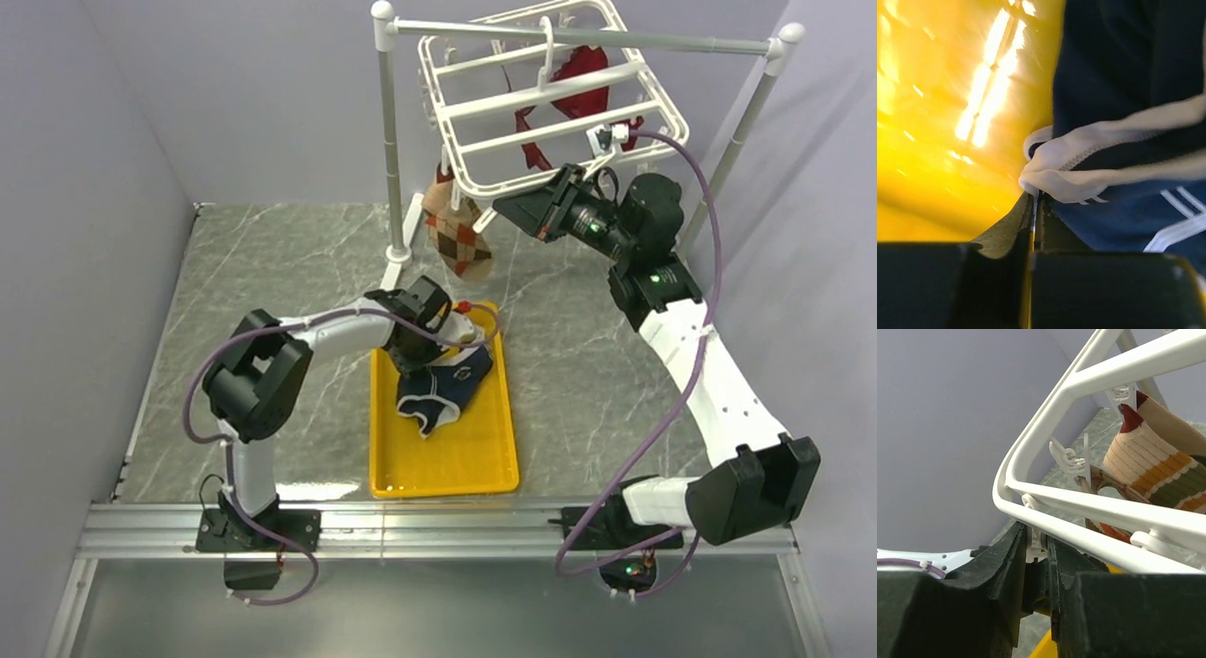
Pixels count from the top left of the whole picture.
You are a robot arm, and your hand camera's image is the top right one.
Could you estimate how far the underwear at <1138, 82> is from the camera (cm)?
I'd estimate 10.5 cm.

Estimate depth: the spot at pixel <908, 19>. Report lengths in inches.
It's roughly 4.3 in from the lens.

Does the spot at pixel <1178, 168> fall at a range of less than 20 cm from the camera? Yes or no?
Yes.

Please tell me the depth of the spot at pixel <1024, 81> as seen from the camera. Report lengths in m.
Estimated at 0.119 m.

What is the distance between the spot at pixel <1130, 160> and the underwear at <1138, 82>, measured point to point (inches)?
Around 1.3 in, point to point.

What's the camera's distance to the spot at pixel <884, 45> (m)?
I'd say 0.116 m.

